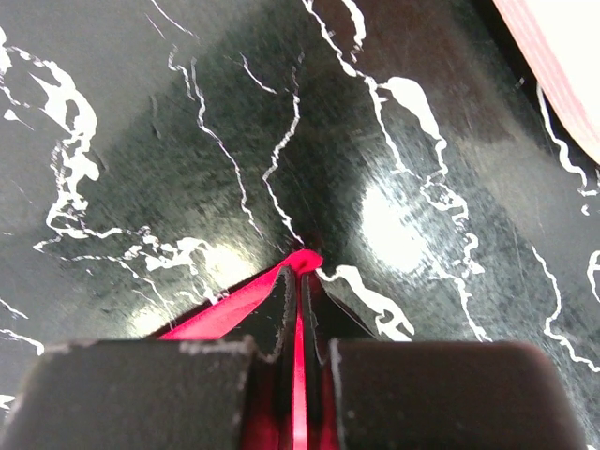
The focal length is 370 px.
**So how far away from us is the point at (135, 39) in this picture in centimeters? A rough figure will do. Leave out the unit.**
13

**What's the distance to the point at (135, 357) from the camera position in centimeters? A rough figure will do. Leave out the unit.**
3

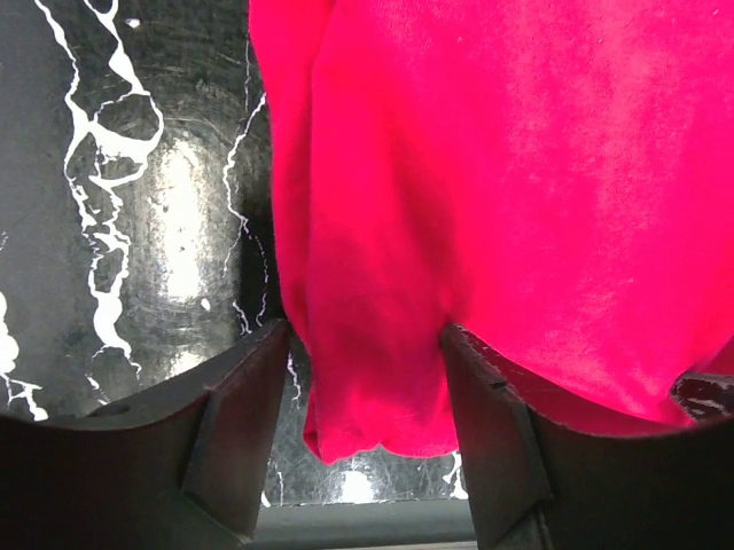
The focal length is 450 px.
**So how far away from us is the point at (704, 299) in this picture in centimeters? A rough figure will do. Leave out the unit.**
16

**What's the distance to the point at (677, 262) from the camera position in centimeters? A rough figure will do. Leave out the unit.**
15

